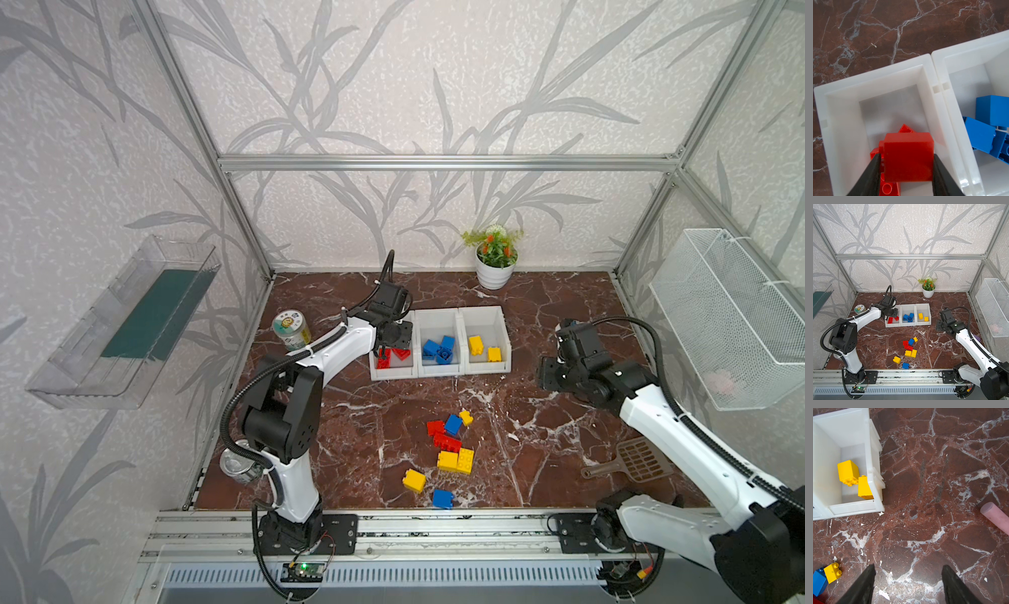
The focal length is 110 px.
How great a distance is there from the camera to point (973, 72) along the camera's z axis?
0.624 feet

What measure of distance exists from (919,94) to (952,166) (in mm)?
102

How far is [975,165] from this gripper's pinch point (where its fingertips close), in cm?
6.3

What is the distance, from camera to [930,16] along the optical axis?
201mm

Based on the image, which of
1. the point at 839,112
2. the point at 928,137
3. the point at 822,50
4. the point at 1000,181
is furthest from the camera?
the point at 822,50

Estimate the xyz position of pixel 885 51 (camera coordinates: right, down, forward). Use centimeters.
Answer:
(-4.6, -7.6, 19.2)

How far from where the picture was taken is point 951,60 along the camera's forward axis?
0.401 feet

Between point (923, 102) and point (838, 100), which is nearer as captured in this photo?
point (838, 100)

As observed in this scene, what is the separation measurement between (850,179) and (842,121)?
2.20 inches

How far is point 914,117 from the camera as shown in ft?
0.591

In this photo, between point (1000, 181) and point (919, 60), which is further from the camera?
point (1000, 181)

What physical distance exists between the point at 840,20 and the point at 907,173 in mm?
249

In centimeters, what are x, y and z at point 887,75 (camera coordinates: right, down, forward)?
(-2.3, -2.0, 10.7)

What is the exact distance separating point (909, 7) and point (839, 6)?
0.423ft

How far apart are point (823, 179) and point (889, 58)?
0.211 m

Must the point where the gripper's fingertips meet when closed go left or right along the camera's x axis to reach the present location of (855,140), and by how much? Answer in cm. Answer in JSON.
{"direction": "left", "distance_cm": 6.6}

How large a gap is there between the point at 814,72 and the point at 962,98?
0.840ft

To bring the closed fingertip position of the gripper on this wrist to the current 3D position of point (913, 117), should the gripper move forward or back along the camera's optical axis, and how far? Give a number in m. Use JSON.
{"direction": "forward", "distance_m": 0.086}

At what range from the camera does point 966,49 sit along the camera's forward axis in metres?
0.112

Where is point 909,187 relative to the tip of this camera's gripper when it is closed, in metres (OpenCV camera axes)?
(0.002, 0.078, 0.074)

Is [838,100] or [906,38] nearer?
[838,100]

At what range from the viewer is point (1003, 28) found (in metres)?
0.204

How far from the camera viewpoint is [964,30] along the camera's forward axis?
201 millimetres

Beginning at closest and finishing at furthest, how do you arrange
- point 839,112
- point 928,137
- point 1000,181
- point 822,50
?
point 928,137 < point 839,112 < point 1000,181 < point 822,50

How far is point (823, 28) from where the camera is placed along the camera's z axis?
19.2 centimetres

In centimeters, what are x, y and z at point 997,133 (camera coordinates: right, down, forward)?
(11.1, 4.3, 14.6)

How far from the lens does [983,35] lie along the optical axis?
0.201 metres
